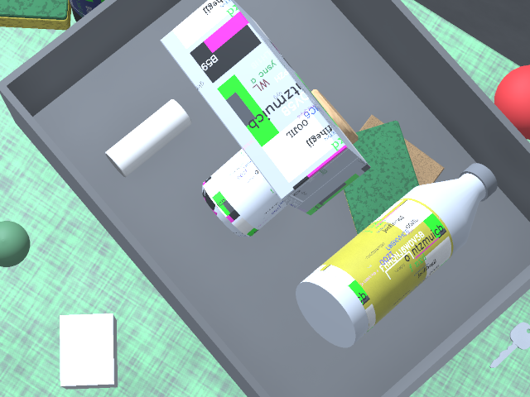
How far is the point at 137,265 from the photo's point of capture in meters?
1.093

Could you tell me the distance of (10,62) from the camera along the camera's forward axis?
3.702 ft

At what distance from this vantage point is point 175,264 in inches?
43.26

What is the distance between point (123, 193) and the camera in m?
1.108

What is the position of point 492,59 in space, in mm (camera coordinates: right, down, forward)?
(210, -128, 1157)

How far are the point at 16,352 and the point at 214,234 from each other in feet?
0.654

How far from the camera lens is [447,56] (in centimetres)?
102.8

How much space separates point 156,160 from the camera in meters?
1.116

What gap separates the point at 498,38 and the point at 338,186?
1090 millimetres

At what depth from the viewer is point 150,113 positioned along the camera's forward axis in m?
1.124

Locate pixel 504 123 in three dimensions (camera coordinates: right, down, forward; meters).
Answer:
(0.195, -0.061, 1.020)

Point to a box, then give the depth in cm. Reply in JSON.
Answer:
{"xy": [265, 105], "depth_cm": 93.1}

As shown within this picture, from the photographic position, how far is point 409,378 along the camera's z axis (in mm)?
1031

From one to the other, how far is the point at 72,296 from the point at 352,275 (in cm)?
27.7

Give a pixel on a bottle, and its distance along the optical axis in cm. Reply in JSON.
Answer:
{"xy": [392, 256], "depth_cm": 96.0}

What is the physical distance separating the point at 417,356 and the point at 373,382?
0.148 ft
